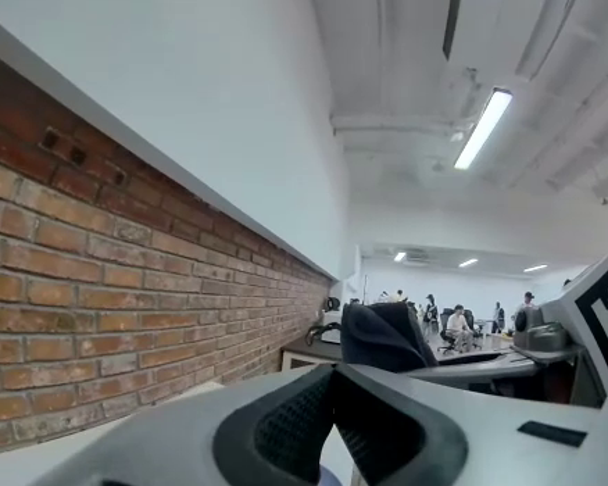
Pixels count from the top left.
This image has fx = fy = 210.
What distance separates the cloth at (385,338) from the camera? 5.6in
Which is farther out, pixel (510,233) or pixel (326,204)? pixel (510,233)
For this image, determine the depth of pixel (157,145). 15.8in
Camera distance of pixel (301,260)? 65.9in
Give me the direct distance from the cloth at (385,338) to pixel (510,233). 166.0in
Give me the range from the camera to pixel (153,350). 20.5in
